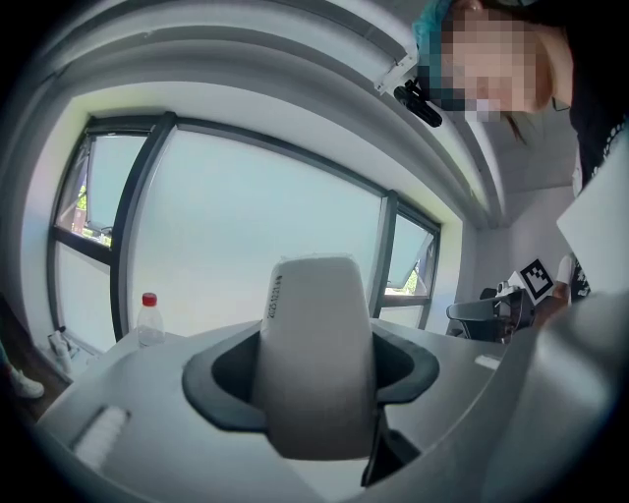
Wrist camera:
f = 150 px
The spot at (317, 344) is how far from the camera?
Roughly 2.6 inches.

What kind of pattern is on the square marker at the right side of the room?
It has a blocky black-and-white pattern, like a printed fiducial tag.

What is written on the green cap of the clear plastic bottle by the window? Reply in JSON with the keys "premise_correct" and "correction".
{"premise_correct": false, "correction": "The cap of the clear plastic bottle is red, not green, and no writing can be made out on it."}

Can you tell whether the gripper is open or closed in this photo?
No, the photo doesn't show the gripper's jaws clearly enough to tell if they are open or closed.

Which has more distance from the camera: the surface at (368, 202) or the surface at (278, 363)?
The surface at (368, 202) sits farther back.

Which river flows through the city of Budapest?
The Danube

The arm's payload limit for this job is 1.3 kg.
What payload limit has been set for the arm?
The payload limit is 1.3 kg.

